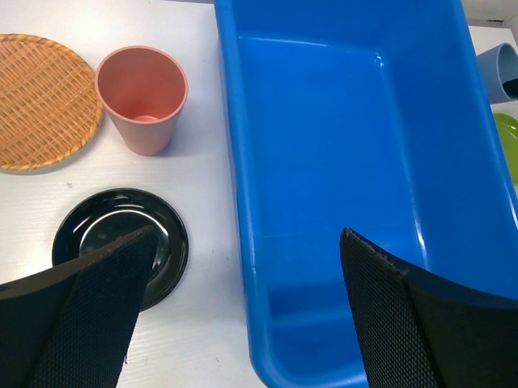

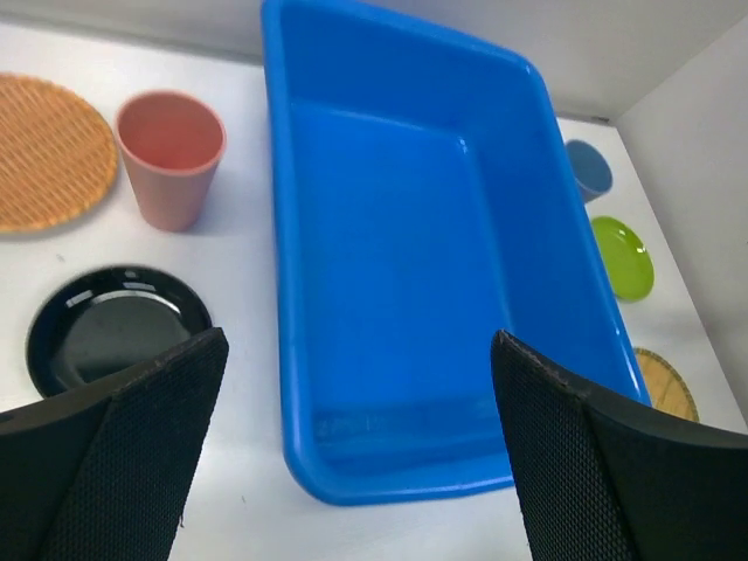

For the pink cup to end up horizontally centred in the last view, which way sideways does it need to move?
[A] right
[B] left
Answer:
[A]
